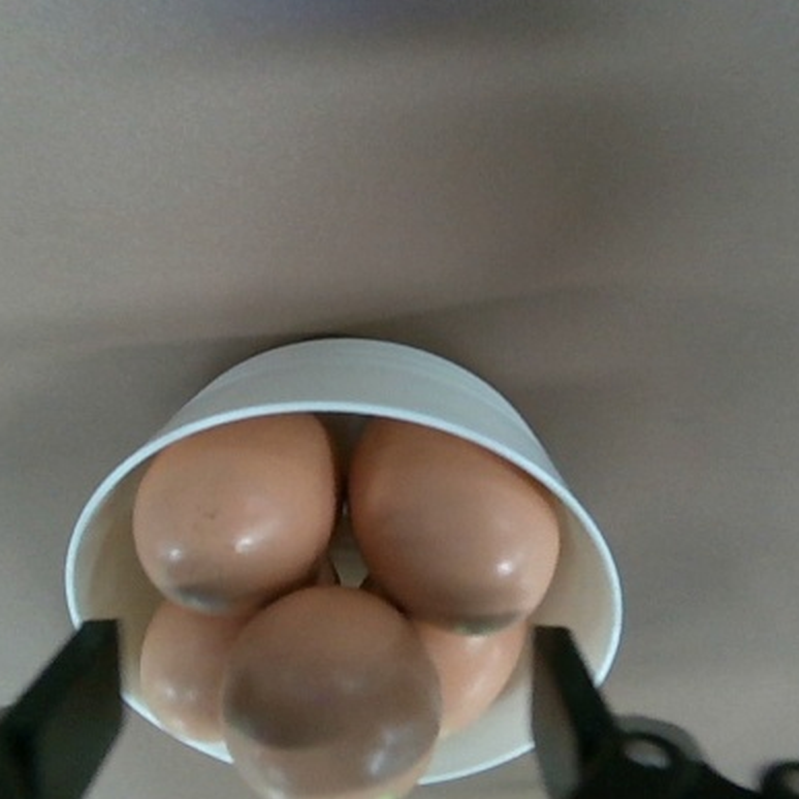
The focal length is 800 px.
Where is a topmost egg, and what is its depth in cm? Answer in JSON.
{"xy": [333, 698], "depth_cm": 14.4}
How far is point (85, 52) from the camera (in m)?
0.16
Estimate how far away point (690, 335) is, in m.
0.19
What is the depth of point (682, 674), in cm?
25.0
